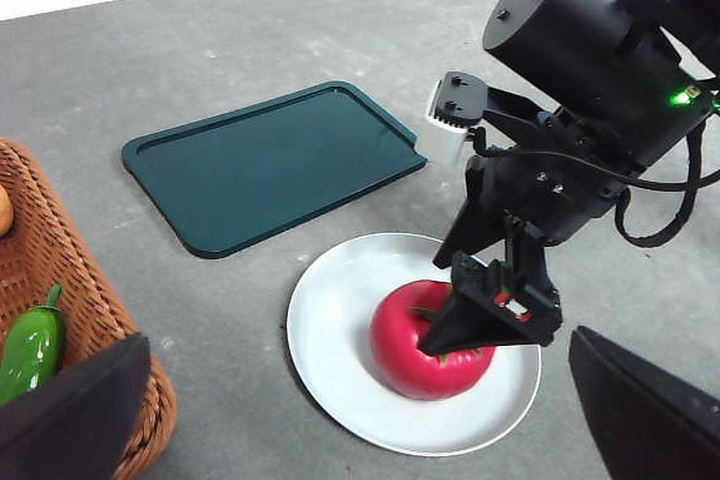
### Left or right of the claw is the tomato?
Right, no doubt.

### fingers to the basket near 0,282 how far
(in cm)
Close to 38.1 cm.

### For alignment with the green pepper, is a left correction of the hand required? True or false?
true

### Left/right offset of the tray near 237,177 with respect to the end effector, in cm?
Roughly 11.8 cm to the left for the tray near 237,177.

### Distance from the jaw tips to the tomato along the approach axis, in cm?
Looks like 20.9 cm.

### Tell me which way, left or right, the TCP should go for the white plate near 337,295.
Left, that's it.

### What is the remaining forward travel for the fingers to reach the green pepper, in cm?
Estimated 18.8 cm.

